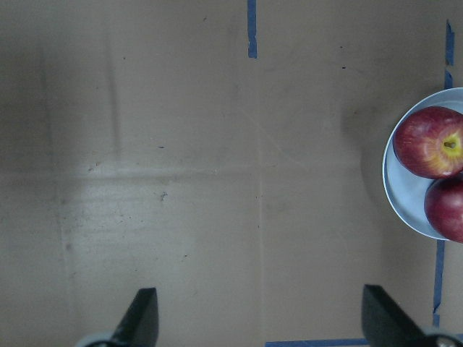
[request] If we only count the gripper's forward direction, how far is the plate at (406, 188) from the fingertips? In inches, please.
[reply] 10.2 inches
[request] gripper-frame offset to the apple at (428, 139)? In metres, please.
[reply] 0.187 metres right, 0.075 metres up, 0.194 metres forward
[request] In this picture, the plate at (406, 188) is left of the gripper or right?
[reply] right
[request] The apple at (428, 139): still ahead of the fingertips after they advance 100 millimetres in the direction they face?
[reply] yes
